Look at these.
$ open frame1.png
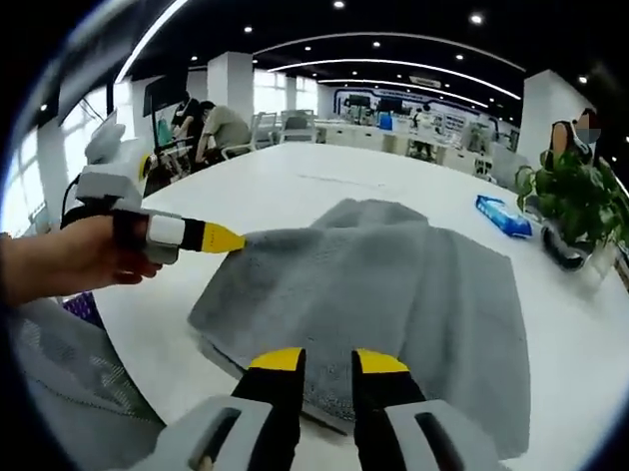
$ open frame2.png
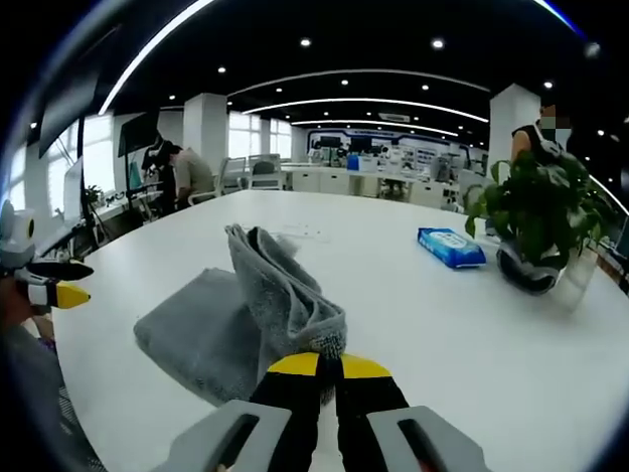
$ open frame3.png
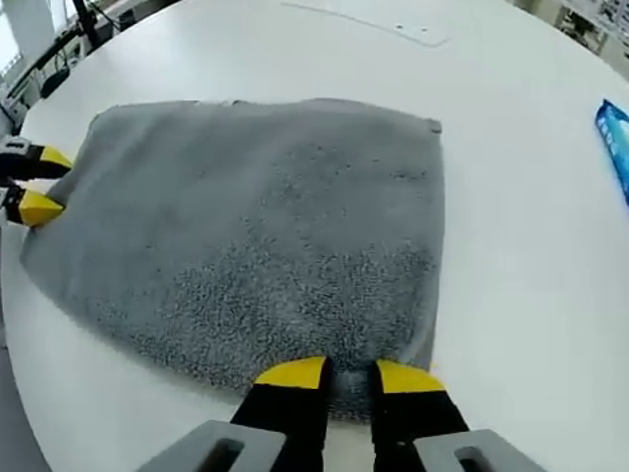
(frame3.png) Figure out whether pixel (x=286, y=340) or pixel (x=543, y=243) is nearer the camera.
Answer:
Pixel (x=286, y=340).
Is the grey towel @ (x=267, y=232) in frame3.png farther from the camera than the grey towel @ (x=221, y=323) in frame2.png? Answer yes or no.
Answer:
No.
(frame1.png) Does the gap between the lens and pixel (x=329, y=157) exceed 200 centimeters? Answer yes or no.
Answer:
No.
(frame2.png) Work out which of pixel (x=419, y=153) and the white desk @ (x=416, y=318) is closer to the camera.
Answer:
The white desk @ (x=416, y=318).
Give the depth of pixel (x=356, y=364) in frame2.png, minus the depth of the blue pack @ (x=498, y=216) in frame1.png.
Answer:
-28 centimeters.
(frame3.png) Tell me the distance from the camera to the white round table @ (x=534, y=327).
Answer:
12 centimeters.
